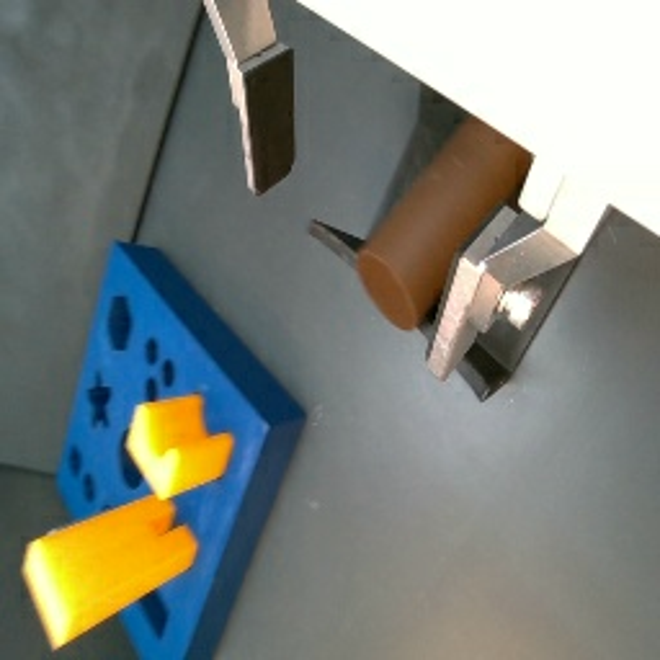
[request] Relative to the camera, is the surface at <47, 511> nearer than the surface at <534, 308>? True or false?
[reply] false
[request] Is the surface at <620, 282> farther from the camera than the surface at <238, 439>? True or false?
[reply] false
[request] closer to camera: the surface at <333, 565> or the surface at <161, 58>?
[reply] Comparing the surface at <333, 565> and the surface at <161, 58>, the smaller distance from the camera belongs to the surface at <333, 565>.
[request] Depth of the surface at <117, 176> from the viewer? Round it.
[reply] The surface at <117, 176> is at a depth of 42 cm.
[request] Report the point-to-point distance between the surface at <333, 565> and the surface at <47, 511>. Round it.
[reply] Measured point to point, the surface at <333, 565> and the surface at <47, 511> are 39 cm apart.
